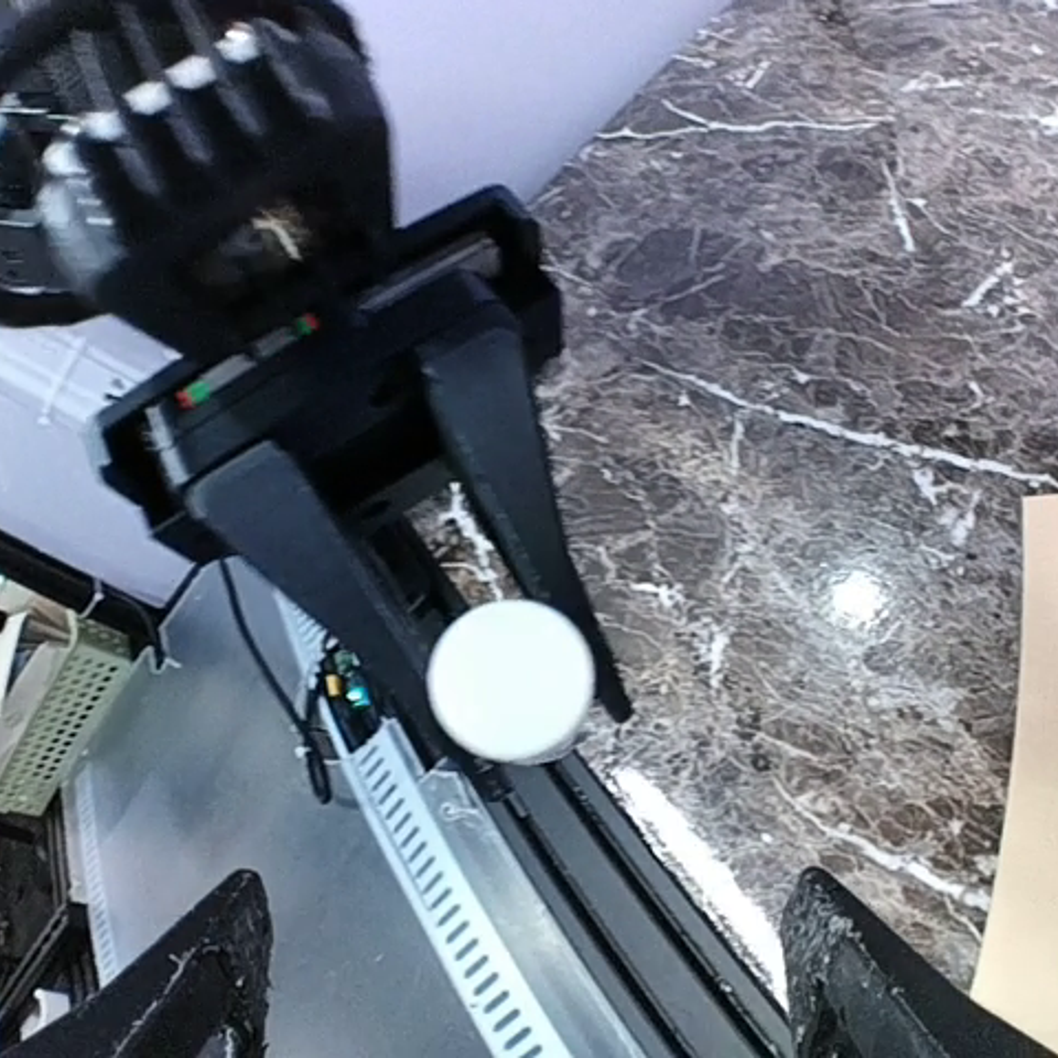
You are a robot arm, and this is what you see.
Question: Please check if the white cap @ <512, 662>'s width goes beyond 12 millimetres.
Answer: yes

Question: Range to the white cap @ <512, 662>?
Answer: 0.11 metres

